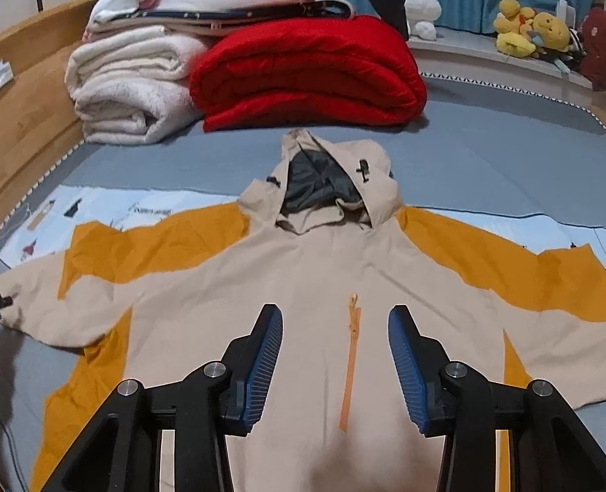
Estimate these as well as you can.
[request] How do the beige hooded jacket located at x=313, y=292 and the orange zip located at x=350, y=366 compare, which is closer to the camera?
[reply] orange zip
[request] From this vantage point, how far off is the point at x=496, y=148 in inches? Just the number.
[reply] 21.8
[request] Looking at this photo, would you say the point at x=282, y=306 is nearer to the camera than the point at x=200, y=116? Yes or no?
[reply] yes
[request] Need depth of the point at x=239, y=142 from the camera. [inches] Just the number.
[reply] 26.4
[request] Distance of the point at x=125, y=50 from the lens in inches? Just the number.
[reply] 25.1
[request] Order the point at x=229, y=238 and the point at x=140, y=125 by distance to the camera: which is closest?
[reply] point at x=229, y=238
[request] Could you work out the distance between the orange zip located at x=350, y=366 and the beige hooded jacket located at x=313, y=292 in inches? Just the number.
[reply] 4.0
